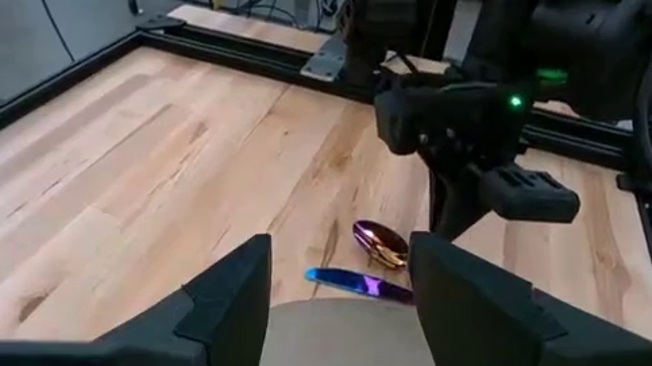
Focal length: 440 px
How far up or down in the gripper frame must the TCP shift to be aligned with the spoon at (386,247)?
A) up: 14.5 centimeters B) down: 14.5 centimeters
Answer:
B
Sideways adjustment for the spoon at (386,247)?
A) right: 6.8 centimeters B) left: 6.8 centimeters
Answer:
A
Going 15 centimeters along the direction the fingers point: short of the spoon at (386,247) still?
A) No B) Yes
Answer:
B
